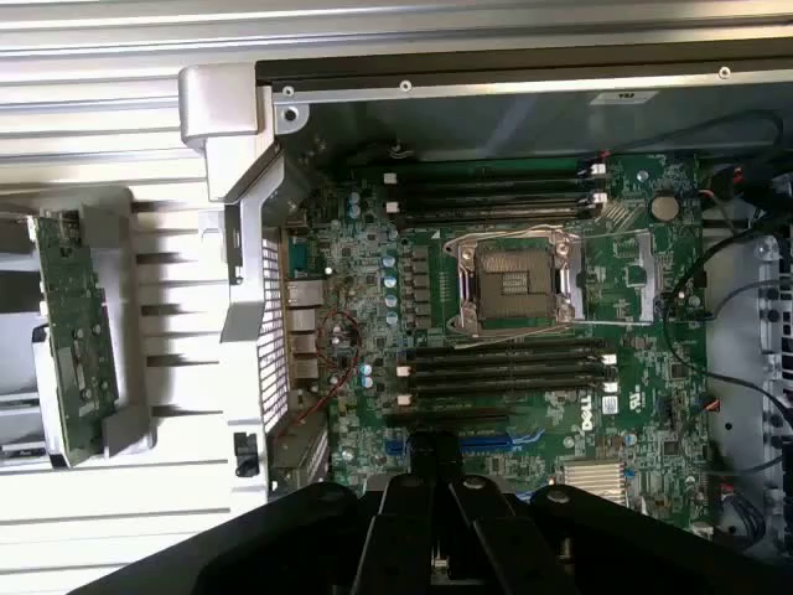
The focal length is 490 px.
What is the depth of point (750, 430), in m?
0.360
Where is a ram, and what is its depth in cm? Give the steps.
Position in the image: (74, 335)
Endpoints: (64, 219), (95, 453)
Apparent size = √((95 - 64)² + (453 - 219)²) = 236 px
True size ≈ 15.8 cm
Depth = focal length · true size / apparent size = 490 · 15.8 / 236 = 32.8 cm
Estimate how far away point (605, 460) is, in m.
0.360
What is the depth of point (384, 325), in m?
0.359
